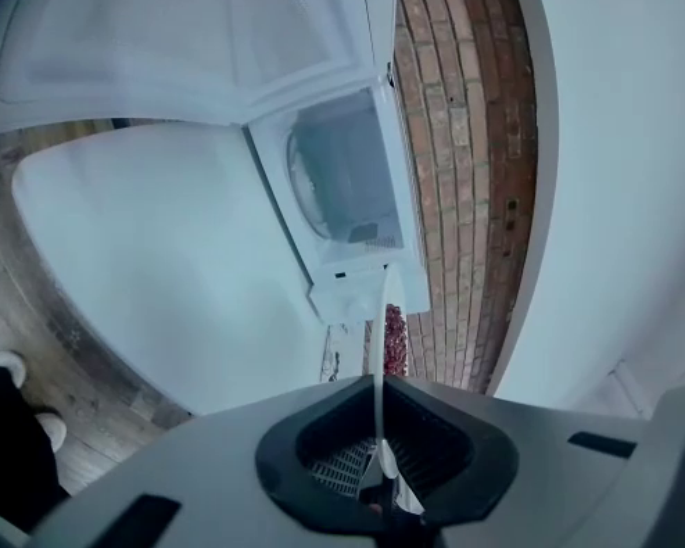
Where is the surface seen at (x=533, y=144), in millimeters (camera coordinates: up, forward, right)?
(396, 411, 555)

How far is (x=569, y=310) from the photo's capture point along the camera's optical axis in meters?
0.574

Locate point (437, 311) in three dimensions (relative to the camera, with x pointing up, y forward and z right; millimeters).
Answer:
(-165, 837, 406)

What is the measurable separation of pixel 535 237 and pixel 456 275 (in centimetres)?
31.3

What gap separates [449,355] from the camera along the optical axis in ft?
3.336

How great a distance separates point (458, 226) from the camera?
614mm

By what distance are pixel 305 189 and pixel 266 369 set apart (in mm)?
323

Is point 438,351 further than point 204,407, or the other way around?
point 438,351

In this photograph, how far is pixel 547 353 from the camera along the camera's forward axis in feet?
2.429

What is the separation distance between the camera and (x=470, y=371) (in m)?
1.099

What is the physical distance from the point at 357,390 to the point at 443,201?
0.638 m

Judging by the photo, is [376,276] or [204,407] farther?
[376,276]

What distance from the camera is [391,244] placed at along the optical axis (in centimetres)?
38.7

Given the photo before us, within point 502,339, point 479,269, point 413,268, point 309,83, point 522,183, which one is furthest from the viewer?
point 502,339

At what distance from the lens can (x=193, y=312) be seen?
19.2cm

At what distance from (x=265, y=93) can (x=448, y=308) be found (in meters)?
0.908

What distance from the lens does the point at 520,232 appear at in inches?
22.60

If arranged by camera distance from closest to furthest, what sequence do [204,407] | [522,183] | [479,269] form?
[204,407], [522,183], [479,269]

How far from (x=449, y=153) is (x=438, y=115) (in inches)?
4.29

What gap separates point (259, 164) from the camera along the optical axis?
0.350m

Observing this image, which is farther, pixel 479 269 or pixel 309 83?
pixel 479 269

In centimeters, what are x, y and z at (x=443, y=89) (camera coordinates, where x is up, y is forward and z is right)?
(48.7, 39.9, 24.4)

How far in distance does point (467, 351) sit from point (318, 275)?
101.0 centimetres
